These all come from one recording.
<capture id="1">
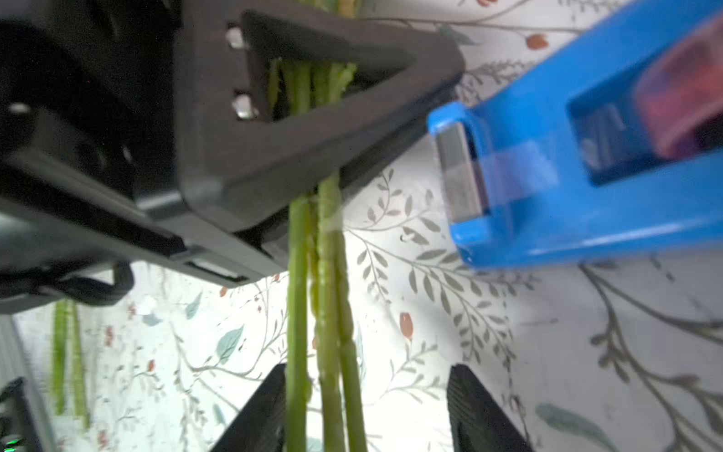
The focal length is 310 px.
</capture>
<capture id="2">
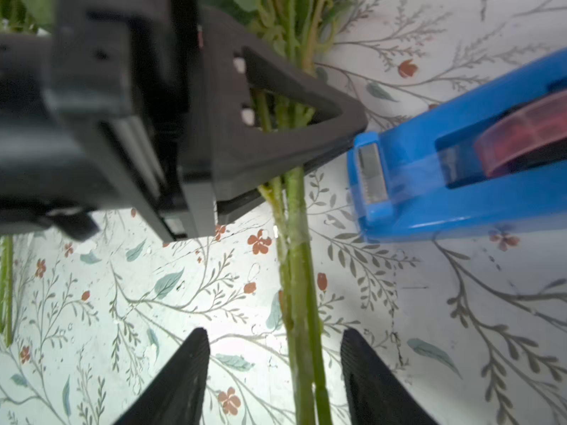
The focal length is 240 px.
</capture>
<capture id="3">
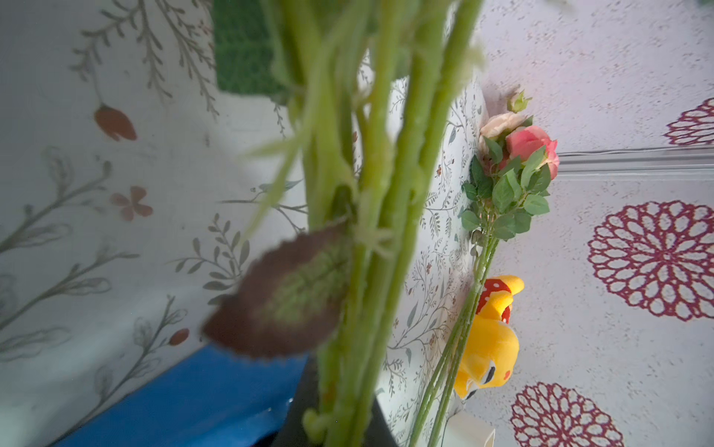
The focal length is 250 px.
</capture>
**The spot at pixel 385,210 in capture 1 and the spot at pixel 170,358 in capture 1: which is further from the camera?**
The spot at pixel 170,358 in capture 1.

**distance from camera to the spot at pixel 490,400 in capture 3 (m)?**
0.570 m.

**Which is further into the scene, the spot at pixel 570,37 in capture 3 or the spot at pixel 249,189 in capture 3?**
The spot at pixel 570,37 in capture 3.

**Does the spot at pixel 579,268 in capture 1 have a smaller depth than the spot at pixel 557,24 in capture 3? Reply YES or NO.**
YES.

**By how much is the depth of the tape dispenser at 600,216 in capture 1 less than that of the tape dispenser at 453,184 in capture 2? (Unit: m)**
0.033 m.

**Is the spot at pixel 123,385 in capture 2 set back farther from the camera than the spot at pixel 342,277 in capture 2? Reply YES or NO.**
YES.

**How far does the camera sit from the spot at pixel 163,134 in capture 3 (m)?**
0.090 m.

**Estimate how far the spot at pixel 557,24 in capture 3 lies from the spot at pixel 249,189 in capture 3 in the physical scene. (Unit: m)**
0.466 m.

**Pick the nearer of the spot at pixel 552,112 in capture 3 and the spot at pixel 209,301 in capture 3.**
The spot at pixel 209,301 in capture 3.

